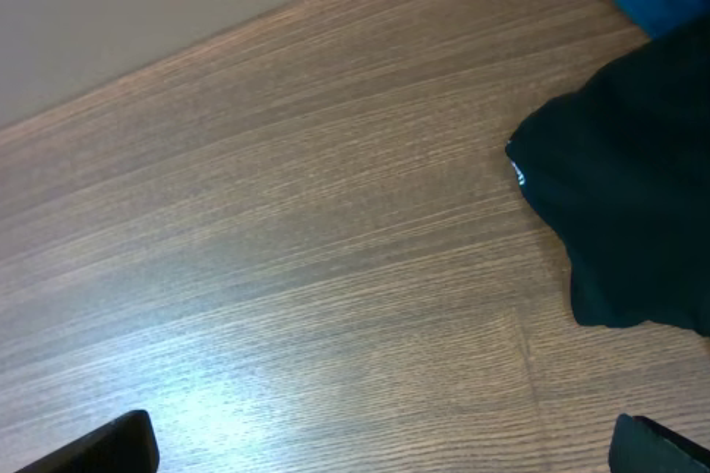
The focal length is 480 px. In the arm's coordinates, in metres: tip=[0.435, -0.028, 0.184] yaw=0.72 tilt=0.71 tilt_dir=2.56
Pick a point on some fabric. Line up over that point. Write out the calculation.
Fabric: pixel (688, 163)
Spot straight below the gripper: (470, 403)
Error right in the picture ≈ 0.125 m
Error up in the picture ≈ 0.129 m
Picture right, in the arm's axes = (cos(yaw), sin(yaw)) = (cos(0.72), sin(0.72)) = (0.752, 0.659)
Picture up, in the arm's axes = (-sin(yaw), cos(yaw)) = (-0.659, 0.752)
Move = error right × picture right + error up × picture up = 0.125 × (0.752, 0.659) + 0.129 × (-0.659, 0.752) = (0.009, 0.179) m
New position = tip + move = (0.435, -0.028) + (0.009, 0.179) = (0.444, 0.151) m
Length of the move = √(0.009² + 0.179²) = 0.179 m
Lined up already (within 0.02 m)? 0.179 ≥ 0.02, so no
